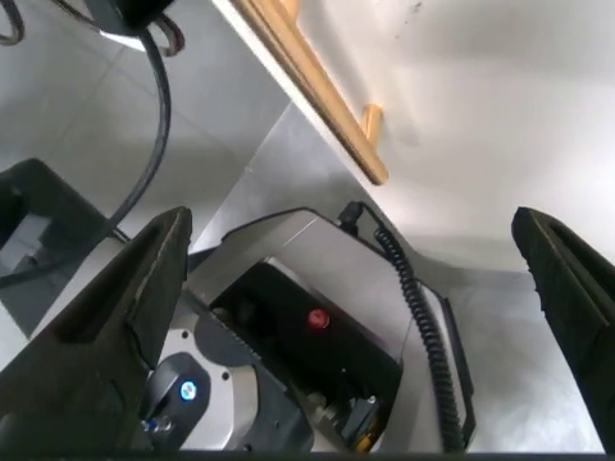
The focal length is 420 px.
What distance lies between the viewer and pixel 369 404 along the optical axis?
0.52m

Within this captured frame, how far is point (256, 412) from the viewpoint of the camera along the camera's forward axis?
36.6 centimetres

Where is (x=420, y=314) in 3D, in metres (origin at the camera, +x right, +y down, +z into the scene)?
(0.143, 0.105, 0.523)

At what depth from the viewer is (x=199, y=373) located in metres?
0.38

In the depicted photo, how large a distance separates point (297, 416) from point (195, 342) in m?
0.11

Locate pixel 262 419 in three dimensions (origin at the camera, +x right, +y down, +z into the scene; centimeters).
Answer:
(-3.9, 16.4, 36.5)

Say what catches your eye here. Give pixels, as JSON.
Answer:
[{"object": "gold handle", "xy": [314, 77]}]

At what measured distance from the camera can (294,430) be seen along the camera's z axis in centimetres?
36.0

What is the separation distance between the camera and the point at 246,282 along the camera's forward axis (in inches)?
24.03

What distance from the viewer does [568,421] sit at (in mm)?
624

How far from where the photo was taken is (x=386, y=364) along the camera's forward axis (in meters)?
0.53

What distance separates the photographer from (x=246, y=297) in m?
0.60
